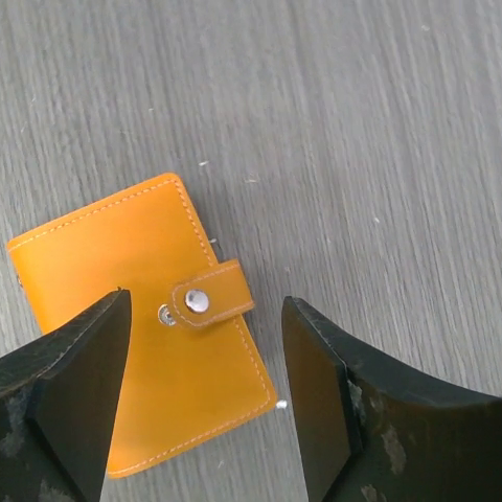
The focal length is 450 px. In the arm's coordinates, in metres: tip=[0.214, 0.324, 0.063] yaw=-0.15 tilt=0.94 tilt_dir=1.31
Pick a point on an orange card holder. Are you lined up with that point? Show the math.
Orange card holder: pixel (129, 243)
Where the gripper would land if lowered vertically: (194, 300)
Offset right in the image ~ -0.025 m
Offset up in the image ~ 0.022 m
Image right, in the arm's axes = (cos(yaw), sin(yaw)) = (cos(-0.15), sin(-0.15)) = (0.989, -0.149)
Image up, in the arm's axes = (-sin(yaw), cos(yaw)) = (0.149, 0.989)
Move = offset right * image right + offset up * image up = -0.025 * (0.989, -0.149) + 0.022 * (0.149, 0.989) = (-0.021, 0.025) m
Target = tip + move = (0.214, 0.324) + (-0.021, 0.025) = (0.193, 0.349) m
Length of the move = sqrt((-0.021)**2 + 0.025**2) = 0.033 m
Lined up (within 0.02 m)? 0.033 >= 0.02, so no
